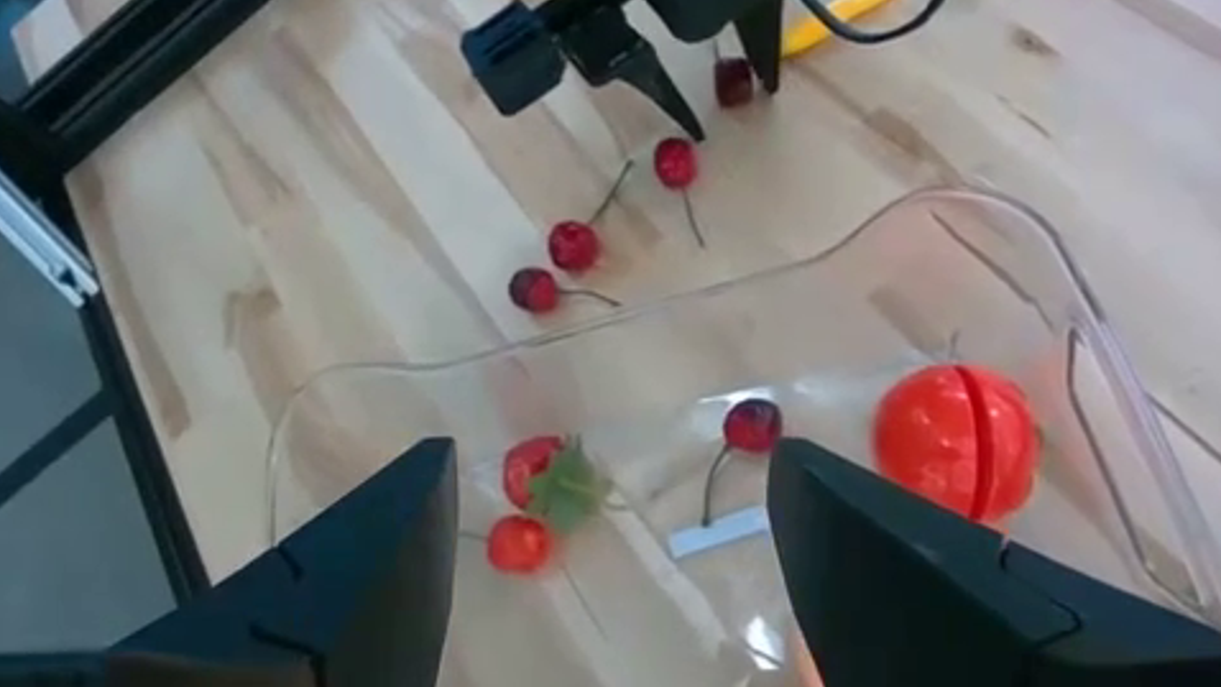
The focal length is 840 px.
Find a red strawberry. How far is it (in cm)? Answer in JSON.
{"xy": [527, 458], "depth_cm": 33.1}
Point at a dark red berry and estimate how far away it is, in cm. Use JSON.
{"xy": [535, 287], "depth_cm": 37.7}
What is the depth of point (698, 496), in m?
0.34
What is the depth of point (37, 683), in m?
0.03
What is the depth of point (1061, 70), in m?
0.35
